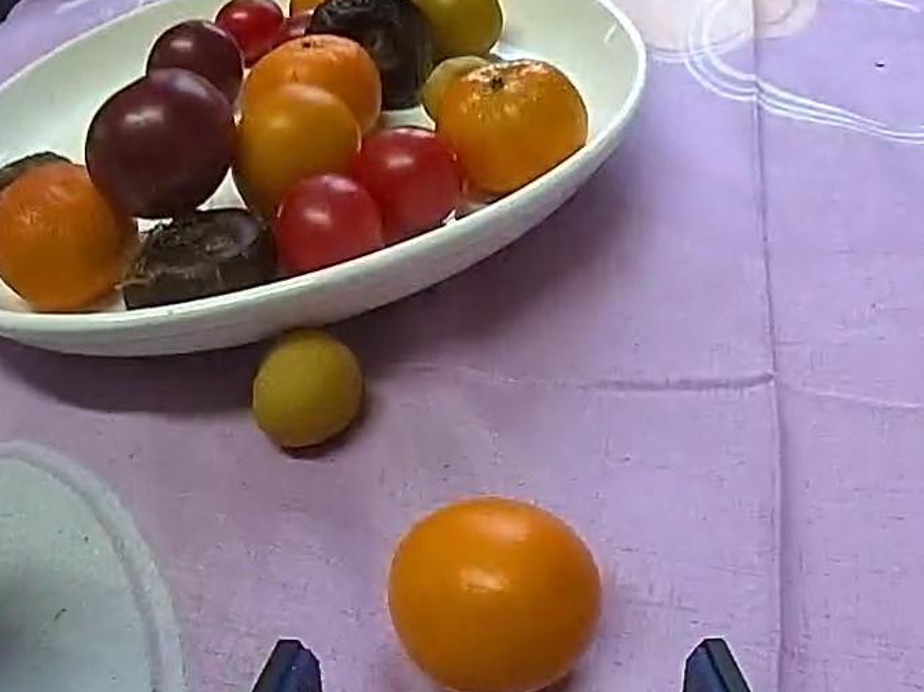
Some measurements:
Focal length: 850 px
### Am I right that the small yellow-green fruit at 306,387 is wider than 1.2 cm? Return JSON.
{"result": true}

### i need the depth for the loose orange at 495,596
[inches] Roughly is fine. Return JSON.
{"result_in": 5}

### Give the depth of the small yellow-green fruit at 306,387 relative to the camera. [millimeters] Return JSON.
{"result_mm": 181}

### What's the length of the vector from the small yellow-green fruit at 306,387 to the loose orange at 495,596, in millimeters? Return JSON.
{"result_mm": 74}

